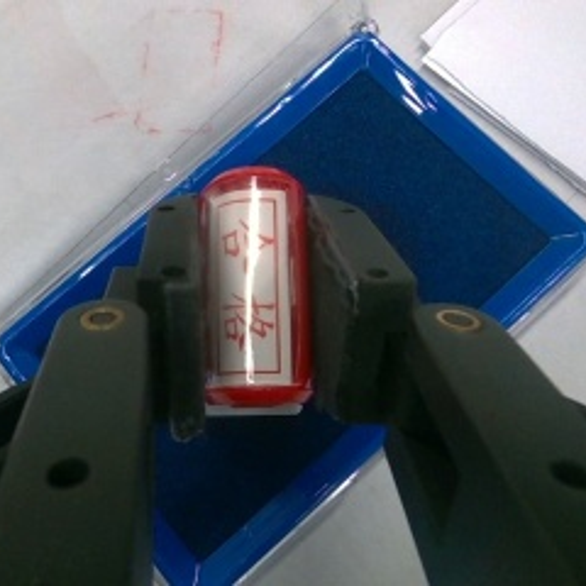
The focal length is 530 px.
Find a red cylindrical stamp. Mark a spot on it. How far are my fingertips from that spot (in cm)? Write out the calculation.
Where the fingertips would meet: pixel (238, 270), depth: about 10.8 cm
Red cylindrical stamp: pixel (252, 201), depth: about 10.7 cm
Forward = object depth - fingertip depth = 10.7 - 10.8 = -0.1 cm
Right of the fingertips: about 0.3 cm
Down from the fingertips: about -1.4 cm
Straight-line distance = sqrt(forward^2 + right^2 + down^2) = sqrt((-0.1)^2 + 0.3^2 + (-1.4)^2) = 1.4 cm
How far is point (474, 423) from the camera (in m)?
0.060
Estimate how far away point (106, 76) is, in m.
0.167
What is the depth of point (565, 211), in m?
0.129
